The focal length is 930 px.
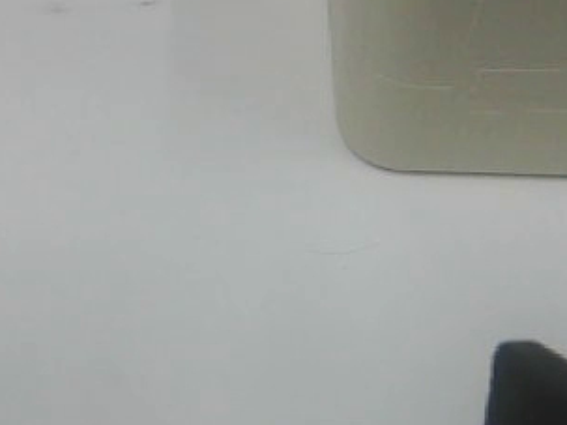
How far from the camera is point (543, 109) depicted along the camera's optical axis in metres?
0.415

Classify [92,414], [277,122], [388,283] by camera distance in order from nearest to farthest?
[92,414]
[388,283]
[277,122]

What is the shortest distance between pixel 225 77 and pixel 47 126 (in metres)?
0.098

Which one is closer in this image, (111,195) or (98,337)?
(98,337)

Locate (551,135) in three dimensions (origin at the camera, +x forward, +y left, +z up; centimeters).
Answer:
(43.1, -11.7, 3.4)

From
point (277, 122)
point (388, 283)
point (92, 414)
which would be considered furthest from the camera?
point (277, 122)

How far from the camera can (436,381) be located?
393 mm

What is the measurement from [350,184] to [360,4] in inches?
3.83

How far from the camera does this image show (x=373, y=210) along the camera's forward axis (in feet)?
1.459

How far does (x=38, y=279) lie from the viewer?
0.411m

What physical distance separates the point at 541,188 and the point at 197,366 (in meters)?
0.186

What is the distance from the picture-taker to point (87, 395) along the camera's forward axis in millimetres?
379

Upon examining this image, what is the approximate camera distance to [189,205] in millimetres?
441

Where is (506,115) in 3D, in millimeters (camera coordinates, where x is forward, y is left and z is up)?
(418, -95, 42)

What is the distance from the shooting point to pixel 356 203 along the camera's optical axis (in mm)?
447

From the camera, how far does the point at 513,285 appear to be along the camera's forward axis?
1.390 feet

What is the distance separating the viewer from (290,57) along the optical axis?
0.506 meters

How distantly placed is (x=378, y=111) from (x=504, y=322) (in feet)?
0.343

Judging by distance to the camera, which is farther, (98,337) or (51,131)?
(51,131)

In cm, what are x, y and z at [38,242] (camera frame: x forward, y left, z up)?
(42.3, 11.3, -1.4)

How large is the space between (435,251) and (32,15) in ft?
0.853

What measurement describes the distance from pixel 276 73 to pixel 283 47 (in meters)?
0.020

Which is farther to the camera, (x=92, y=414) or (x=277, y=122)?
(x=277, y=122)
